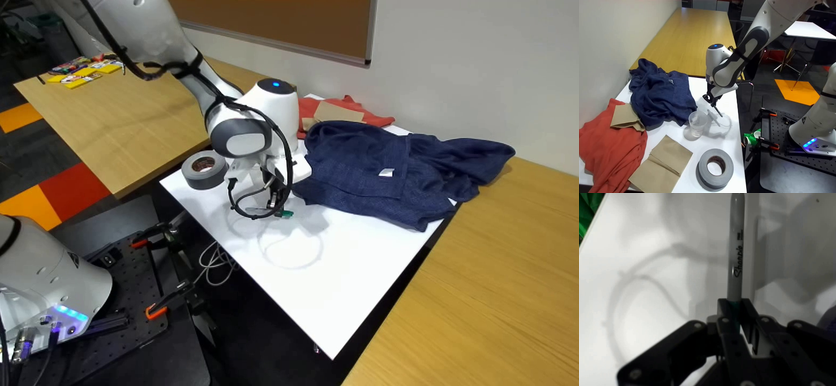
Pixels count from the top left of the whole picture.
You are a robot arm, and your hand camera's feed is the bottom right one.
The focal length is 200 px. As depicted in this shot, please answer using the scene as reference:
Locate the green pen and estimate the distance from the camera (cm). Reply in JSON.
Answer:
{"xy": [736, 251], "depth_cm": 15.7}

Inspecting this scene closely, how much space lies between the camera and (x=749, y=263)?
20.4cm

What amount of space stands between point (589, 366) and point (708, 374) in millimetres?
213

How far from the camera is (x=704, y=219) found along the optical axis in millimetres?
191

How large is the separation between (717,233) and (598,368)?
21.1 cm

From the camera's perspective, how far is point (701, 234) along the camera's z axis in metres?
0.195

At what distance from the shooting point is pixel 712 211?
18.9 cm

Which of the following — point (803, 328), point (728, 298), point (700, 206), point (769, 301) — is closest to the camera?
point (803, 328)

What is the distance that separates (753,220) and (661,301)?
12.5 cm

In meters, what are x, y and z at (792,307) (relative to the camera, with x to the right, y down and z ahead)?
(0.093, 0.020, 0.219)

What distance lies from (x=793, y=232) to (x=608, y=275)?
19.3 cm

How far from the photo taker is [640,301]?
0.695 feet

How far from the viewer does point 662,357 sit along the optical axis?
91 mm

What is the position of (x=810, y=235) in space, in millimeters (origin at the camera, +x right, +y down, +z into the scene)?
(101, -53, 199)

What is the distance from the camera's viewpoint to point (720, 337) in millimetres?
106

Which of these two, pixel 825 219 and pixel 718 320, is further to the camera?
pixel 825 219

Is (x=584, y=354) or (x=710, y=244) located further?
(x=584, y=354)

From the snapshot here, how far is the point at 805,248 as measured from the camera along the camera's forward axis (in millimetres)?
202
